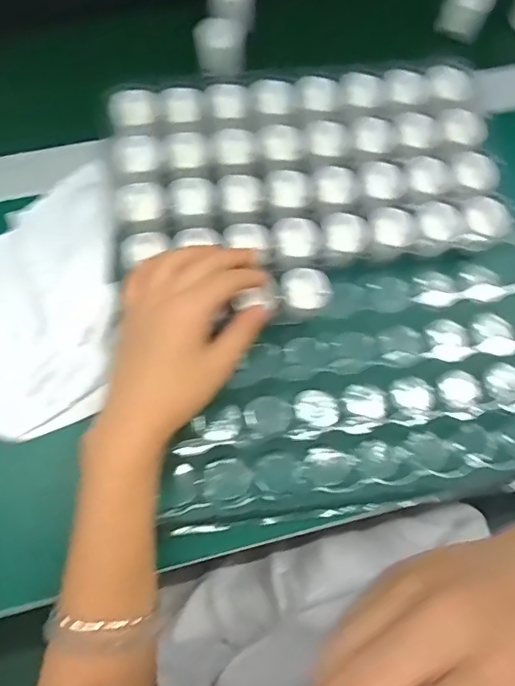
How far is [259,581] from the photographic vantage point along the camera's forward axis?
17.04 inches

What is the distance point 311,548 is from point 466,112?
37.1 cm

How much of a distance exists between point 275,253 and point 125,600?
0.248 metres

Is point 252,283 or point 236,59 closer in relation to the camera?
point 252,283

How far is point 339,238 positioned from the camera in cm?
40.2

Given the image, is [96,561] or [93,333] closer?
[96,561]

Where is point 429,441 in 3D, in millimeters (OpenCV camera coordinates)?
(121, 69, 376)

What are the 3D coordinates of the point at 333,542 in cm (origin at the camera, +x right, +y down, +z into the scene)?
(6.3, 16.5, 44.2)

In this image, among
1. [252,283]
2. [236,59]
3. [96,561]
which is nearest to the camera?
[96,561]

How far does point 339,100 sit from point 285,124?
0.157ft

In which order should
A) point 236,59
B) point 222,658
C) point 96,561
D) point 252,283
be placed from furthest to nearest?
point 236,59 → point 222,658 → point 252,283 → point 96,561

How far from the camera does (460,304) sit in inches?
16.05

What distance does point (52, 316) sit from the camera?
1.295ft

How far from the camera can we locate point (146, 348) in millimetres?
324

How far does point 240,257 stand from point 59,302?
139mm

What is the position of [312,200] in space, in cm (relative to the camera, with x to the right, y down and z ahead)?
(4.1, -10.7, 40.3)

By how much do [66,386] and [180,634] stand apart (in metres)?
0.212

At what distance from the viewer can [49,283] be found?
40.1 centimetres

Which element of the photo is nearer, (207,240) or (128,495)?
(128,495)

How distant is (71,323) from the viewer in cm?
39.1

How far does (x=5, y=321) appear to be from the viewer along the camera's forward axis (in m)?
0.394

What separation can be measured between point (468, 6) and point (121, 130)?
32.6 centimetres

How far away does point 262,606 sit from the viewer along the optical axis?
1.360ft
